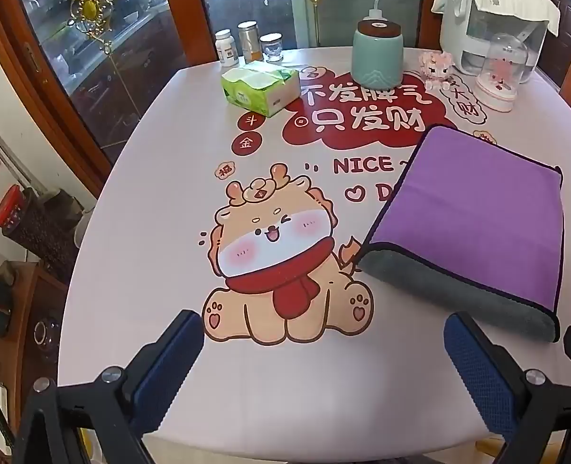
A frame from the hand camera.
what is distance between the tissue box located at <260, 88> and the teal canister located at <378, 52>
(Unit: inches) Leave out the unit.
9.4
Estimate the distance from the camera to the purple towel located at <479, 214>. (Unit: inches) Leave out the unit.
13.8
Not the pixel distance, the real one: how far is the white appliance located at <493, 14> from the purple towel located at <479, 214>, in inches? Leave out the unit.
19.7
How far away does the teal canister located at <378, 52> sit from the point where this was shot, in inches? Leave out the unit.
18.3
